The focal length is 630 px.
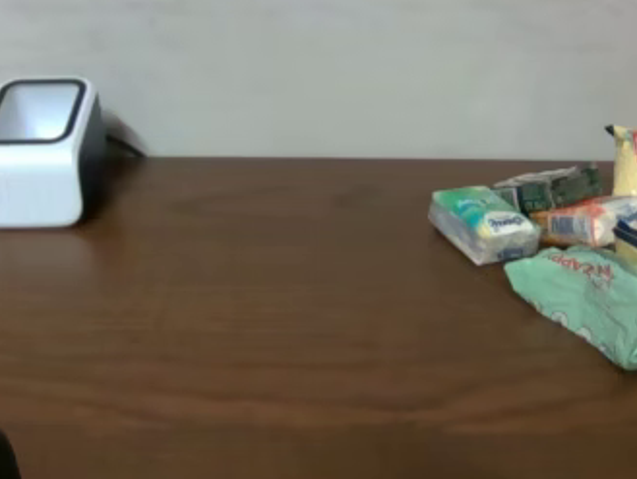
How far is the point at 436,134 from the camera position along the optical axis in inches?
23.80

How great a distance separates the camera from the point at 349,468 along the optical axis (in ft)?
0.979

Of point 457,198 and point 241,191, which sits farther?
point 241,191

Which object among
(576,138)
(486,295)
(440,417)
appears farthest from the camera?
(576,138)

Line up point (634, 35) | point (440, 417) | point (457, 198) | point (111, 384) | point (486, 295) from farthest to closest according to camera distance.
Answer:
point (634, 35) → point (457, 198) → point (486, 295) → point (111, 384) → point (440, 417)

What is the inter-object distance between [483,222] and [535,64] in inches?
8.28

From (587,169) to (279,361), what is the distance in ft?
0.987

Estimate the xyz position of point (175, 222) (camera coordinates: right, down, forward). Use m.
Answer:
(-0.116, -0.014, 0.513)

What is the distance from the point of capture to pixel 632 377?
0.347m

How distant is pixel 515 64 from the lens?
57.1 centimetres

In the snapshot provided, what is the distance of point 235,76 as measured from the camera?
0.586 meters

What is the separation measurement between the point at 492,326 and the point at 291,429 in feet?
0.484

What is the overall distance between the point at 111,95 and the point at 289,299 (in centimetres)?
30.8

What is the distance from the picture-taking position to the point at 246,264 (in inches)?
17.94

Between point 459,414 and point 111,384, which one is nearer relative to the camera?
point 459,414

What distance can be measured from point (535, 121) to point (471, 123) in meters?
0.060

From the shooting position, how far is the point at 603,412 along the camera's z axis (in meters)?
0.326

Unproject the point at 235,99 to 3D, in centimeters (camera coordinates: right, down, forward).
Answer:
(-7.8, -13.1, 59.6)

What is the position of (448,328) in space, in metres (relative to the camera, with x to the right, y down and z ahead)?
(0.081, 0.056, 0.389)

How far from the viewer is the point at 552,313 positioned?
0.387 m

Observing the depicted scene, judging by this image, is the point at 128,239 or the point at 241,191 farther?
the point at 241,191

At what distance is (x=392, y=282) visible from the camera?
1.427 feet

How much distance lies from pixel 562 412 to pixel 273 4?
1.342 ft
